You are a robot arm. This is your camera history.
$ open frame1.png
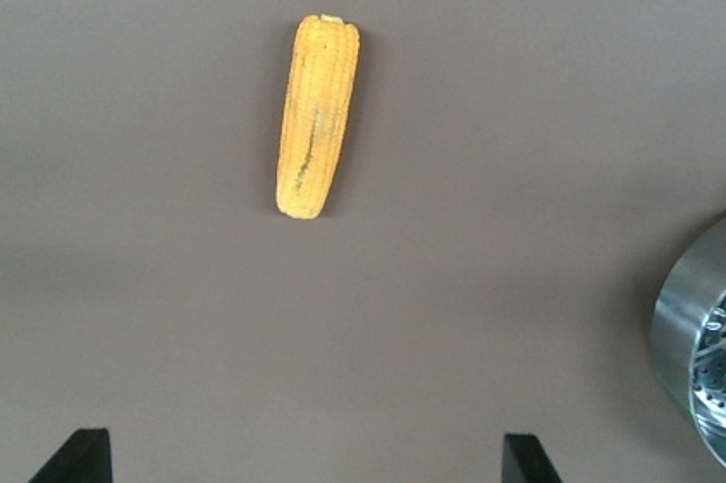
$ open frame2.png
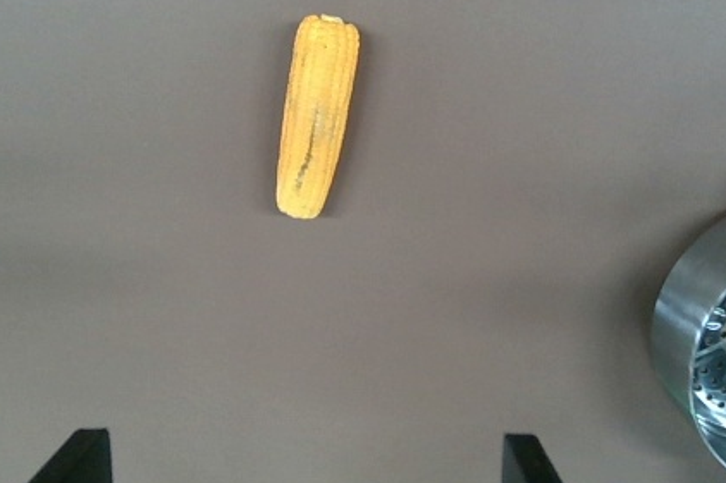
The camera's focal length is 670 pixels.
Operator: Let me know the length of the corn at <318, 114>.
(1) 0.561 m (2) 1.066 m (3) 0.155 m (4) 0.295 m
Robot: (3) 0.155 m
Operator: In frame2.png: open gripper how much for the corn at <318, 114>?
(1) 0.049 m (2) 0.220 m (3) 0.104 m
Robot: (1) 0.049 m
